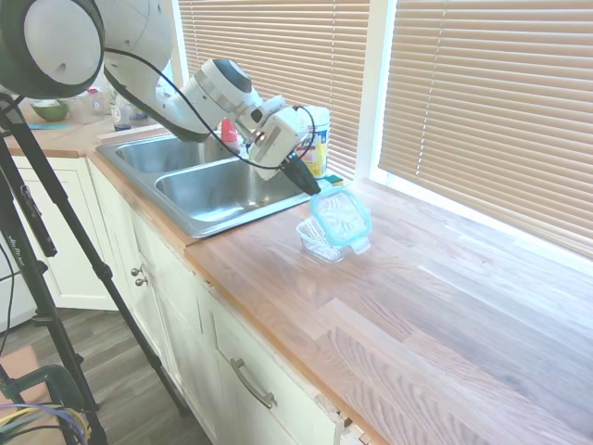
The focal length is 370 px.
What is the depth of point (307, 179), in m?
0.789
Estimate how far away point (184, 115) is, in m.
0.686
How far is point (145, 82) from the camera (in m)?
0.540
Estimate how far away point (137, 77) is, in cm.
52.3
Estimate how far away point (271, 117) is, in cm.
71.9
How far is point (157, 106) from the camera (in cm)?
61.3
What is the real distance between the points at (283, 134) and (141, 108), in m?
0.265
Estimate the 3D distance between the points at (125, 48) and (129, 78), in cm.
6.4
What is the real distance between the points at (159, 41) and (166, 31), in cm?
1.8
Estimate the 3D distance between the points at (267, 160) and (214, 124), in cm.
14.9
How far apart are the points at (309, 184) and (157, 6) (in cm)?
42.2
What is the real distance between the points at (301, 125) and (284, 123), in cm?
3.4
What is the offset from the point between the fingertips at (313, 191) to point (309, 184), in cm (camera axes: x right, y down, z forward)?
-1.1, -1.5, -1.4
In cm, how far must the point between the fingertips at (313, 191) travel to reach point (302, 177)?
4.2
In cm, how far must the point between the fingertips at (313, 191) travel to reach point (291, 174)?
6.0
